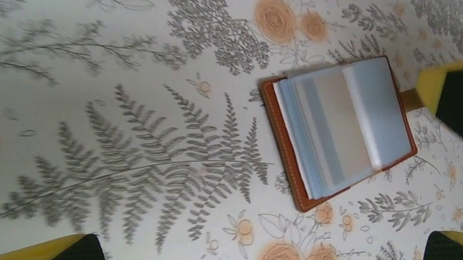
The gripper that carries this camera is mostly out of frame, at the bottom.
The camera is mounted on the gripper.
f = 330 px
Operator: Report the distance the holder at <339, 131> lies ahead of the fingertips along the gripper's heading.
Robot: 17.4 cm
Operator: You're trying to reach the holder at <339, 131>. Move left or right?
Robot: right
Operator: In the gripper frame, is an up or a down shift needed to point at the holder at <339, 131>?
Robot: down
